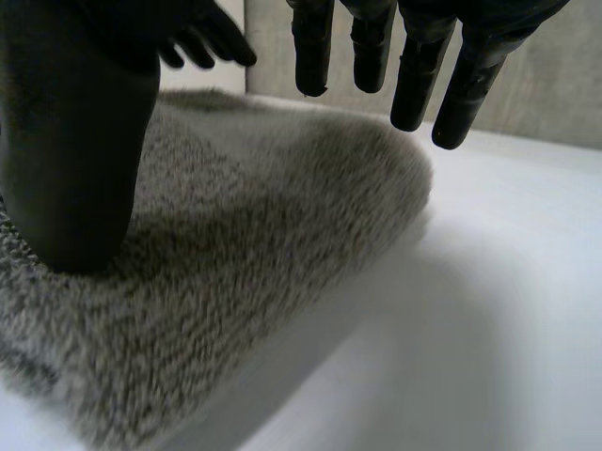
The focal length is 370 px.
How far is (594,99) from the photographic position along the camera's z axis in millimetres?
474

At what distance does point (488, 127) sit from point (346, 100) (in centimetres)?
26.7

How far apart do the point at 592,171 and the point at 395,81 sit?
34.2 centimetres

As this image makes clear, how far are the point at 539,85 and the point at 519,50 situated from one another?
5.6 centimetres

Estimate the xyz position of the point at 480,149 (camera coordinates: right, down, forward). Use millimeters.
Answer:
(232, -93, 470)

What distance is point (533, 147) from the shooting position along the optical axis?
49.2 cm

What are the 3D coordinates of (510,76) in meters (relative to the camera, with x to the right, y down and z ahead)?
(0.306, -0.210, 0.528)

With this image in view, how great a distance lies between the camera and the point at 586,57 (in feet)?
1.534

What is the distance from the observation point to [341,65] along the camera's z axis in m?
0.704

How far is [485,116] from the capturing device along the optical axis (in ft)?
1.851

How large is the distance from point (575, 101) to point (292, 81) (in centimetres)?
51.1

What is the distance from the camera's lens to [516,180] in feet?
1.239

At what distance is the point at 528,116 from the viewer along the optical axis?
1.729 feet

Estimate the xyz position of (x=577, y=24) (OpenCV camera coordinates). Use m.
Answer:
(0.353, -0.250, 0.464)

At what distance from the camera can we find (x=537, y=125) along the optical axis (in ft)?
1.718

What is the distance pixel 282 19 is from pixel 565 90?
0.535 metres

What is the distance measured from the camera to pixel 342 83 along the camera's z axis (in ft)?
2.341

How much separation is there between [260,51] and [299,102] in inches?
6.47
